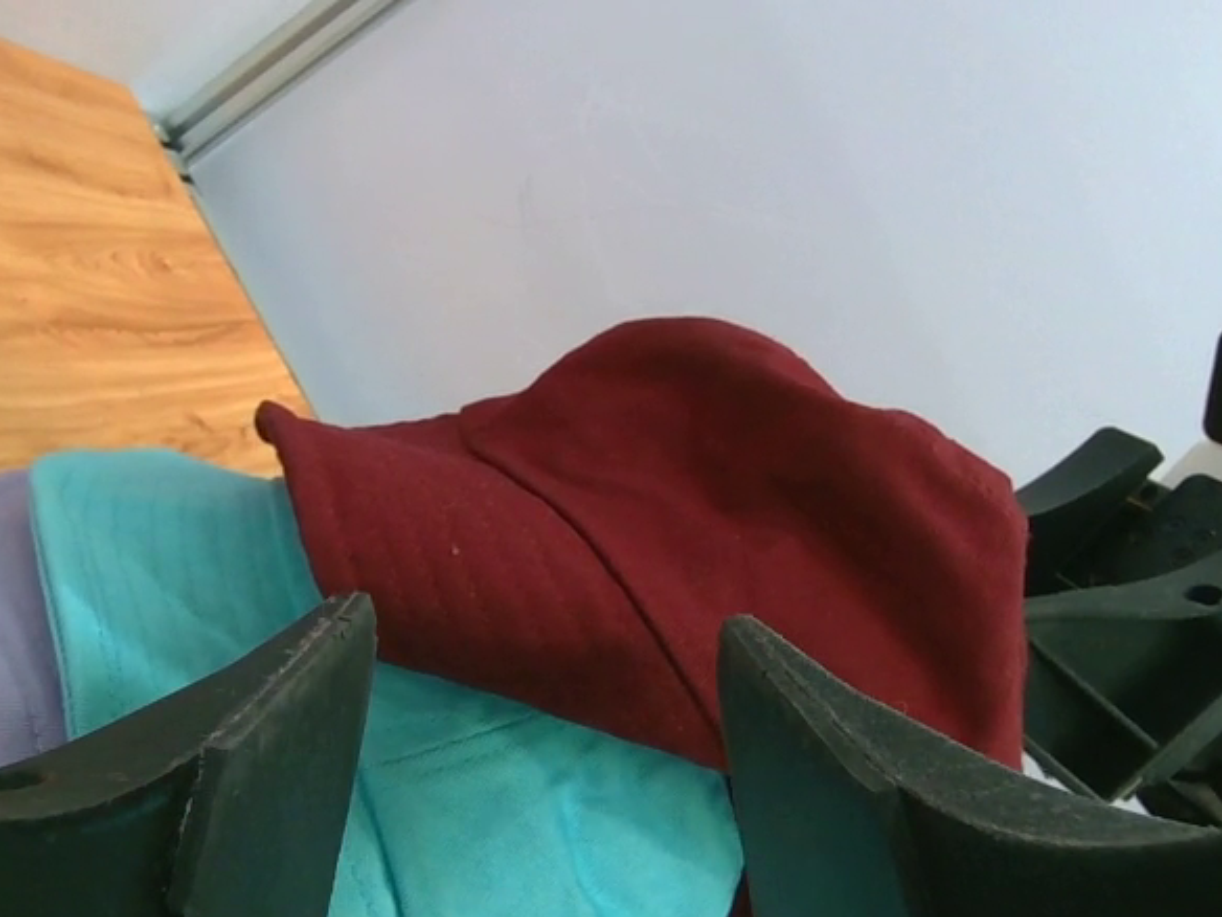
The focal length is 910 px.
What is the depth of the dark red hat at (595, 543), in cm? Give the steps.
Actual size ≈ 13.8 cm
Opposite edges: (304, 543), (1024, 543)
Size in pixels = 1024 − 304 = 720 px
Distance from the camera = focal length × actual size / size in pixels = 910 × 13.8 / 720 = 17.4 cm
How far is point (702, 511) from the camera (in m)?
0.189
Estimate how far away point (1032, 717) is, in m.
0.250
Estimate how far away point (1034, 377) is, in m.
0.649
